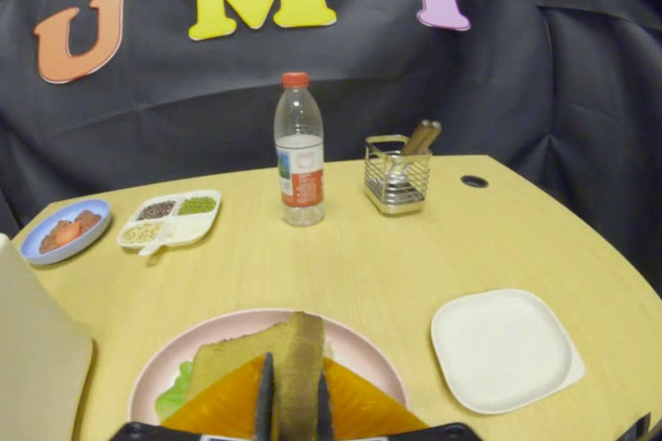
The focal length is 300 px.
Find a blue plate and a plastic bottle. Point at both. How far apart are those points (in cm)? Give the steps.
Blue plate: at (95, 205), depth ≈ 50.3 cm
Plastic bottle: at (298, 112), depth ≈ 33.3 cm
Difference in the image plane ≈ 43.3 cm
Depth difference = 50.3 - 33.3 = 17.0 cm
Distance = √(difference in the image plane² + depth difference²) = √(43.3² + 17.0²) = 46.5 cm
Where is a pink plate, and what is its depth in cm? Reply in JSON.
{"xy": [186, 342], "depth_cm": 22.8}
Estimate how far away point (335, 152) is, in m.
0.757
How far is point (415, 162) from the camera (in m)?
0.380
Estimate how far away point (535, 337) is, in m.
0.207
